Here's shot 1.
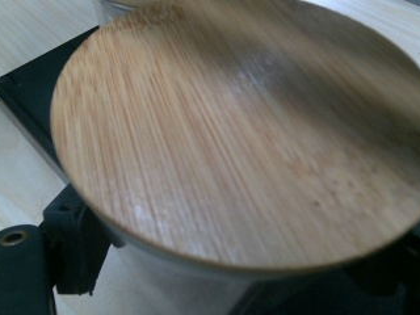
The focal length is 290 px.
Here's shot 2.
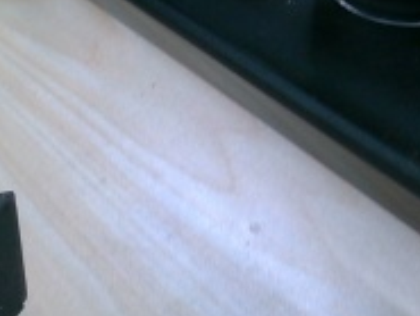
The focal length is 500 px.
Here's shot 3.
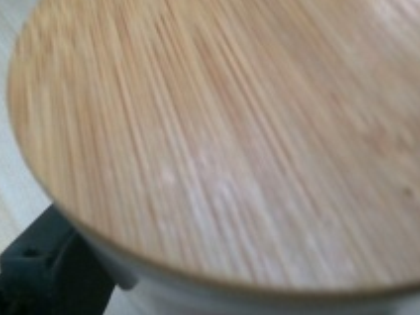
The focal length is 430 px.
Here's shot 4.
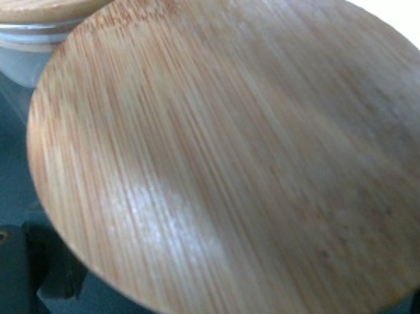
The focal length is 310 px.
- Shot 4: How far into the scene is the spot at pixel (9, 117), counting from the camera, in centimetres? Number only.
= 14.4
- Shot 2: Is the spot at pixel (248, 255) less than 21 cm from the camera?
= Yes.
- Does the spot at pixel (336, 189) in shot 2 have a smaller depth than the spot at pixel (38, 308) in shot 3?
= No.
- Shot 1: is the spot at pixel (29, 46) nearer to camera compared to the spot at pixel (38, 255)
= No.
